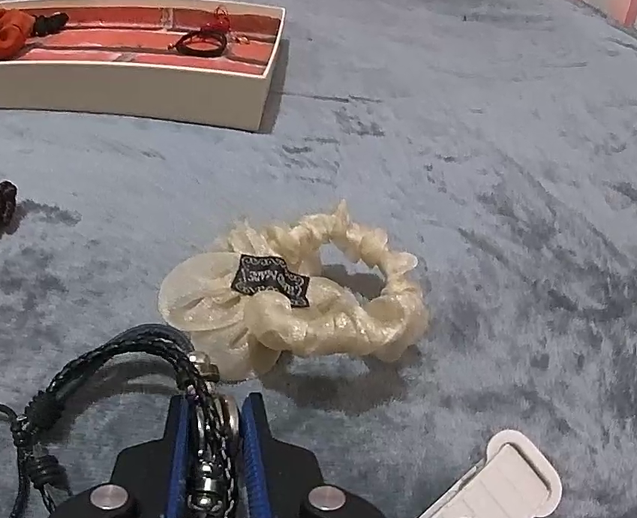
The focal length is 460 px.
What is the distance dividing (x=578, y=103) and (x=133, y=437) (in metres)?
0.498

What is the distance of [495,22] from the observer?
675 mm

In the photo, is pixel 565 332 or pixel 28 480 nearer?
pixel 28 480

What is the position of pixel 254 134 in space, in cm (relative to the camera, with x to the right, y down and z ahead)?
(-3.5, -7.3, 26.3)

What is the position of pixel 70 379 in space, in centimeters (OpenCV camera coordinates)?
(-7.1, 3.5, 11.7)

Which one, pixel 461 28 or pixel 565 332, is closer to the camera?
pixel 565 332

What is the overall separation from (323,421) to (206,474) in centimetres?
4.9

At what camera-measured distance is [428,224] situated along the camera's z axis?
228mm

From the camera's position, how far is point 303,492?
0.256 feet

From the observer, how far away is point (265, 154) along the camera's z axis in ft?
0.814

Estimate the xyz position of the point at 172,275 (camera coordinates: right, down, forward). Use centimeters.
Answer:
(-4.9, 0.5, 15.2)

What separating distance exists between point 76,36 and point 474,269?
0.410 meters

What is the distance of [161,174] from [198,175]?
1.8 cm

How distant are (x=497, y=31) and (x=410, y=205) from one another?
57.6cm

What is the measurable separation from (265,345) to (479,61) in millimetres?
534

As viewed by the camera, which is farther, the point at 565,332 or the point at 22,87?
the point at 22,87

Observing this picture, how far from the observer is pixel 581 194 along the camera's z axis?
0.296 m

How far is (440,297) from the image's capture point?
19.3 centimetres

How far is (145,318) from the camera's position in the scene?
14.9 centimetres

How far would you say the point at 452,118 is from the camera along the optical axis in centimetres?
35.0

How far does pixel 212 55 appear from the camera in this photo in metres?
0.357

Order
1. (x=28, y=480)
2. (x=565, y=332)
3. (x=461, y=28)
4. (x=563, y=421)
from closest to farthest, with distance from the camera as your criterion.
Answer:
(x=28, y=480), (x=563, y=421), (x=565, y=332), (x=461, y=28)

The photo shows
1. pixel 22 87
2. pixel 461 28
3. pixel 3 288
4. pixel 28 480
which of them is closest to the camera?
pixel 28 480
